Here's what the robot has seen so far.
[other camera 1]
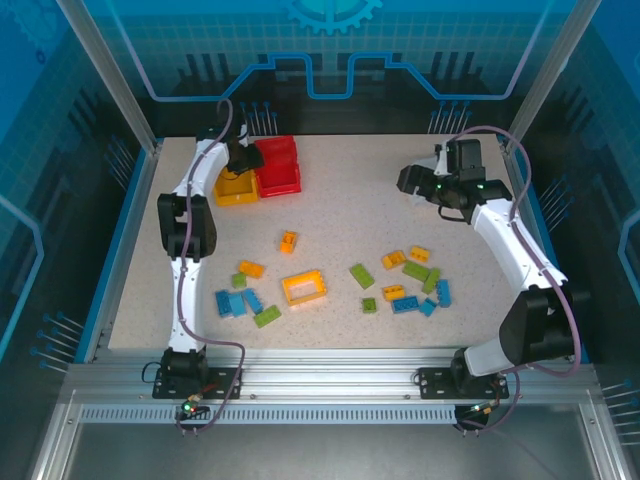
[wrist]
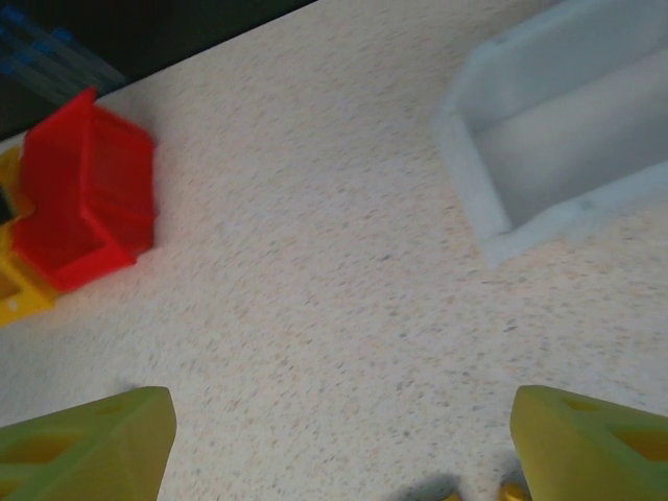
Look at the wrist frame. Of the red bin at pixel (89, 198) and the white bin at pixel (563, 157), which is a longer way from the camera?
red bin
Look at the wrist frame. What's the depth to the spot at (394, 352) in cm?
30
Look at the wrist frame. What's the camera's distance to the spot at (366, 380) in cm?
30
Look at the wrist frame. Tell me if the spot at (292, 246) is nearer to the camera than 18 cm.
No.
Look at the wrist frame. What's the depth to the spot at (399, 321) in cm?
30
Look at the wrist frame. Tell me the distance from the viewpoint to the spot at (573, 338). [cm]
26
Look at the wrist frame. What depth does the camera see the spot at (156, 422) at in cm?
8
